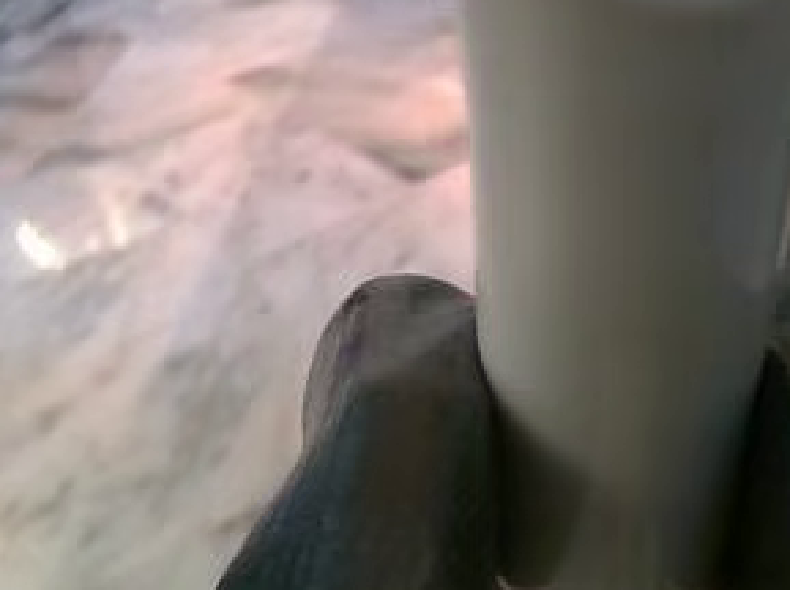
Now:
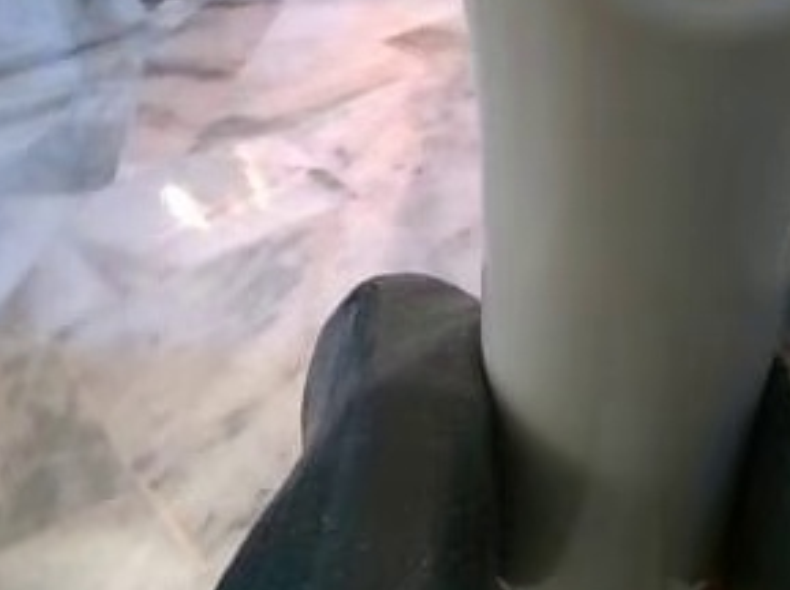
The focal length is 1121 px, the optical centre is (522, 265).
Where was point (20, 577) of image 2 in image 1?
out of view
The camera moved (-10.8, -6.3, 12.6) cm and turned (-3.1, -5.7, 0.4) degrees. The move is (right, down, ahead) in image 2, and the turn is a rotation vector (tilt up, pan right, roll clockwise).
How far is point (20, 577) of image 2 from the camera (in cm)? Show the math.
In image 1: out of view, so can't triangulate
Estimated depth ≈ 112.7 cm
